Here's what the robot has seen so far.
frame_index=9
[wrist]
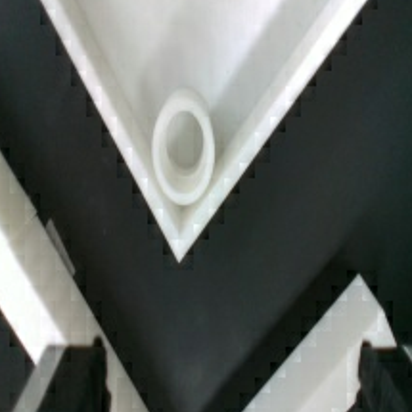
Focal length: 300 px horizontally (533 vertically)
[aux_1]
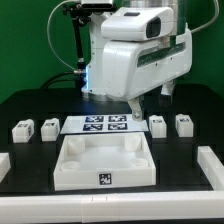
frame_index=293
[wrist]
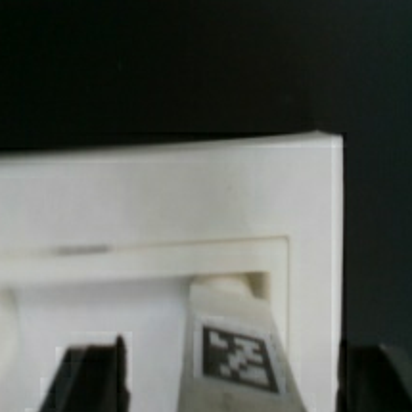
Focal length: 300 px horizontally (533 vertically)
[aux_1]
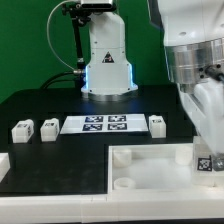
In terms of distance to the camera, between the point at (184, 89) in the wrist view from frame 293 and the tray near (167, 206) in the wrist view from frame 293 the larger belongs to the point at (184, 89) in the wrist view from frame 293.
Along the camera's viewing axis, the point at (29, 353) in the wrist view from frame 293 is 149 millimetres out.
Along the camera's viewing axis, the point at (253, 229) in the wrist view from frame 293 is 116 millimetres out.
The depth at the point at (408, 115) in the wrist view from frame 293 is 137 millimetres.
